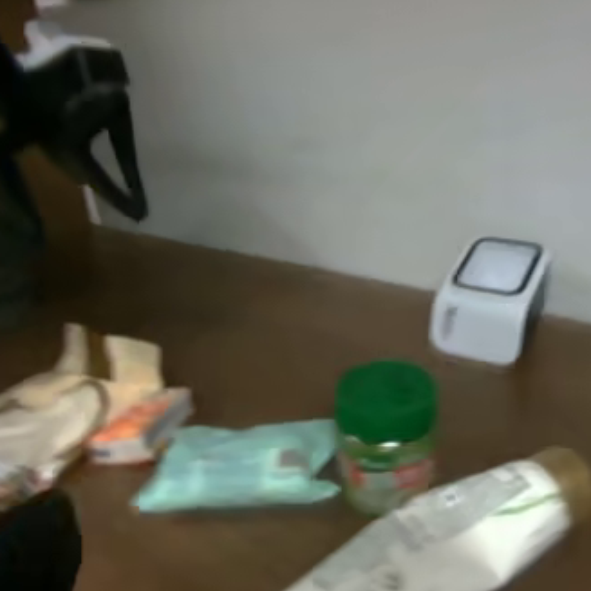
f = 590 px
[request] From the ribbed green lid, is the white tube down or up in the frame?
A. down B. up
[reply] A. down
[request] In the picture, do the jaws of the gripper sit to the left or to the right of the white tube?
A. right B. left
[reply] B. left
